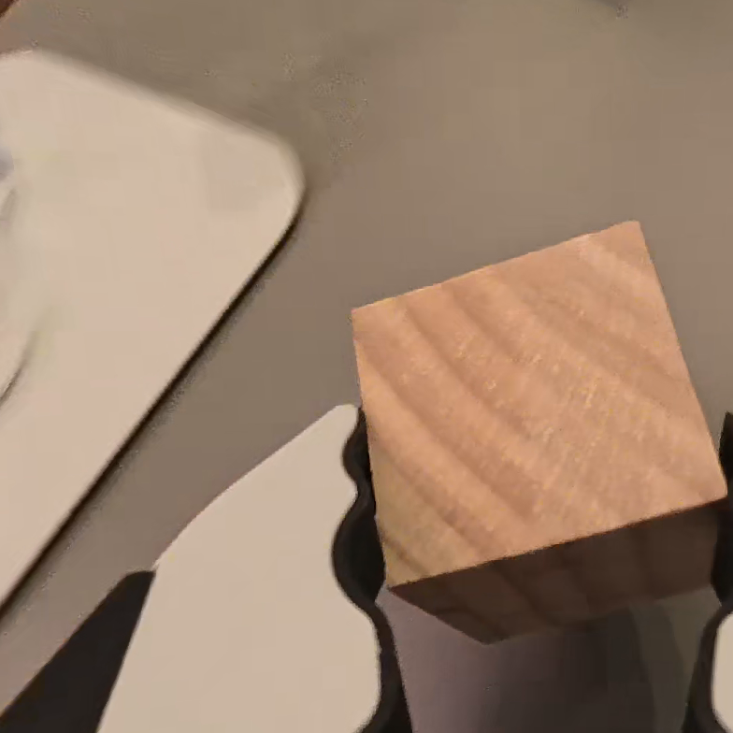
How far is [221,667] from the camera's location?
79 millimetres

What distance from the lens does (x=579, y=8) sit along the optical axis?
260mm

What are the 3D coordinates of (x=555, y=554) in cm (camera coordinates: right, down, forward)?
(2.7, 2.7, 10.1)

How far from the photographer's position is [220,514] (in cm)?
10.4

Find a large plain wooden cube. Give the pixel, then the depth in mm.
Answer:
[526,420], 110 mm

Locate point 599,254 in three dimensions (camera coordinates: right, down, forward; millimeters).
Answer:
(39, -18, 121)

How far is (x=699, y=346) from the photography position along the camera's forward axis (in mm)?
183

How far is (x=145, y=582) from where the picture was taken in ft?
0.306

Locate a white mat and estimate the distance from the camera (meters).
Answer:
[119, 332], 0.251 meters

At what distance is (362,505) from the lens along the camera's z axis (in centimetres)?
10.1

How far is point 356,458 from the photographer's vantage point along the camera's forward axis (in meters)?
0.116

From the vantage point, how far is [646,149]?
22.1 cm
